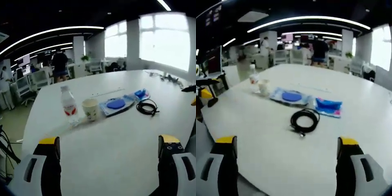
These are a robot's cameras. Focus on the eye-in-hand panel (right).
Prompt: Quick one: depth of pixel (347, 69)? Answer in a sentence.
Response: The depth of pixel (347, 69) is 255.9 cm.

Prompt: Please give distance of pixel (347, 69) from the bottle seen at (253, 79). Answer in a sentence.
Response: Between pixel (347, 69) and the bottle seen at (253, 79), the distance is 314.0 cm.

Prompt: Please identify which of the bottle seen at (253, 79) and the blue packet seen at (329, 106) is nearest the camera. Answer in a sentence.
Response: Comparing how far the bottle seen at (253, 79) and the blue packet seen at (329, 106) are from the camera, the nearer is the blue packet.

Prompt: Estimate the distance between the camera and the blue disc seen at (291, 97). Answer in a sentence.
Response: The blue disc seen at (291, 97) sits 43.8 cm from the camera.

Prompt: Please compute the straight-line distance between pixel (345, 118) and the blue packet seen at (329, 106). Answer in a sentence.
Response: Measured in 3D, the distance from pixel (345, 118) to the blue packet seen at (329, 106) is 9.8 cm.

Prompt: For this image, determine the depth of the cup seen at (263, 87). Answer in a sentence.
Response: The distance from the camera to the cup seen at (263, 87) is 43.8 cm.

Prompt: Next: pixel (345, 118) or pixel (287, 154), which is closer to the camera? Answer in a sentence.
Response: Of pixel (345, 118) and pixel (287, 154), the one in front from the camera's view is pixel (287, 154).

Prompt: What depth does the camera see pixel (305, 156) at? Answer in a sentence.
Response: The camera is separated from pixel (305, 156) by 21.1 cm.

